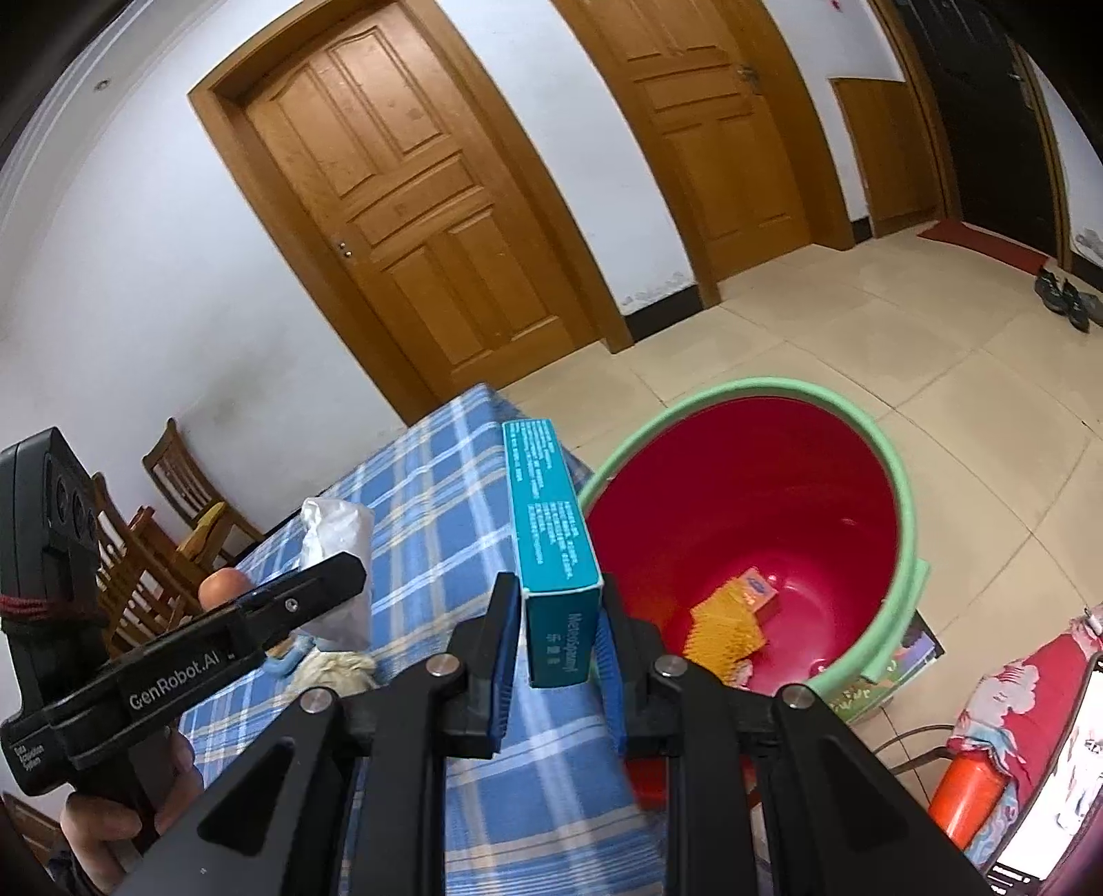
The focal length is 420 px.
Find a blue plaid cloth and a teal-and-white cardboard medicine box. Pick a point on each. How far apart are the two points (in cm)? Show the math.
Blue plaid cloth: at (545, 819), depth ≈ 14.2 cm
Teal-and-white cardboard medicine box: at (557, 564), depth ≈ 10.2 cm
Difference across the image ≈ 12.9 cm
Depth difference = 14.2 − 10.2 = 4.0 cm
Distance = √(difference across the image² + depth difference²) = √(12.9² + 4.0²) = 13.5 cm
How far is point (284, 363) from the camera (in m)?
1.415
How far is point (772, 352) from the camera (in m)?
1.216
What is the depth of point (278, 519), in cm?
180.5
